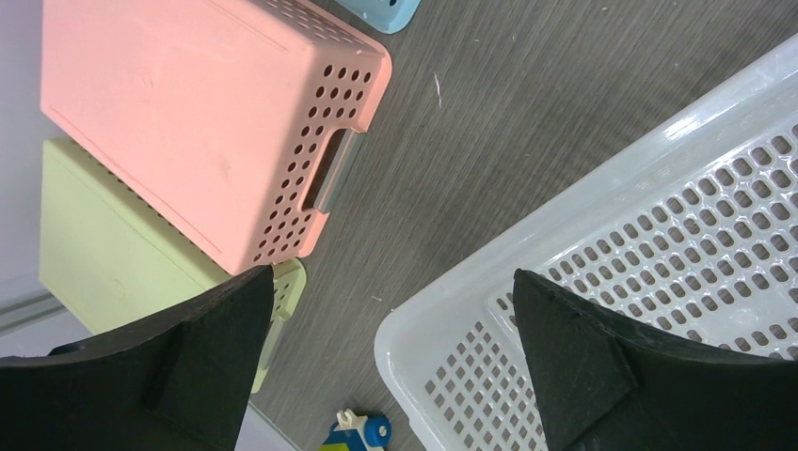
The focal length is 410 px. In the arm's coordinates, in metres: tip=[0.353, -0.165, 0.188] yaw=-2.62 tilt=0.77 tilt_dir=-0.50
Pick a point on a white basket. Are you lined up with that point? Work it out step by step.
White basket: at (666, 237)
Spot straight below the gripper: (499, 203)
Offset right in the image ≈ 0.107 m
Offset up in the image ≈ -0.013 m
Image right, in the arm's axes = (cos(yaw), sin(yaw)) = (cos(-2.62), sin(-2.62)) = (-0.867, -0.498)
Image up, in the arm's axes = (-sin(yaw), cos(yaw)) = (0.498, -0.867)
Move = offset right × image right + offset up × image up = 0.107 × (-0.867, -0.498) + (-0.013) × (0.498, -0.867) = (-0.099, -0.042) m
New position = tip + move = (0.353, -0.165) + (-0.099, -0.042) = (0.254, -0.207) m
Length of the move = √((-0.099)² + (-0.042)²) = 0.108 m
Lined up (within 0.02 m)? 0.108 ≥ 0.02, so no
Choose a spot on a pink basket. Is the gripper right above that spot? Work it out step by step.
Pink basket: at (215, 94)
Spot straight below the gripper: (499, 203)
Offset right in the image ≈ -0.182 m
Offset up in the image ≈ 0.077 m
Image right, in the arm's axes = (cos(yaw), sin(yaw)) = (cos(-2.62), sin(-2.62)) = (-0.867, -0.498)
Image up, in the arm's axes = (-sin(yaw), cos(yaw)) = (0.498, -0.867)
Move = offset right × image right + offset up × image up = -0.182 × (-0.867, -0.498) + 0.077 × (0.498, -0.867) = (0.196, 0.024) m
New position = tip + move = (0.353, -0.165) + (0.196, 0.024) = (0.549, -0.141) m
Length of the move = √(0.196² + 0.024²) = 0.197 m
Lined up (within 0.02 m)? 0.197 ≥ 0.02, so no
